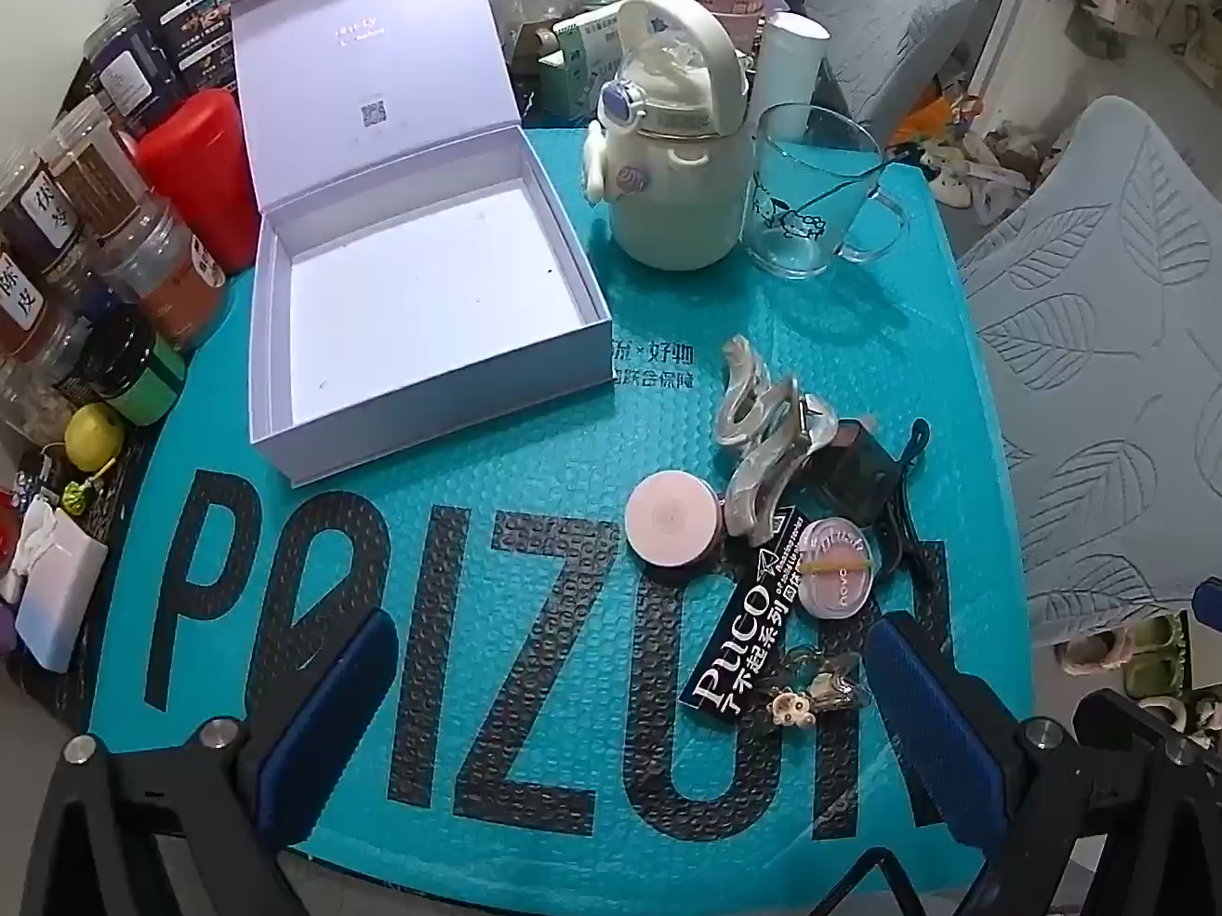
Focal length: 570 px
Prompt: Camera-frame coordinates of the black keychain tag (x right, y down, z forward), in cm?
Response: 5.5, 10.5, 26.3

Prompt: Please provide the camera-relative position of the teal padded mailer as an (x, y, z) triple in cm, using the convention x right, y down, z forward.
Response: -9.2, 6.6, 30.8

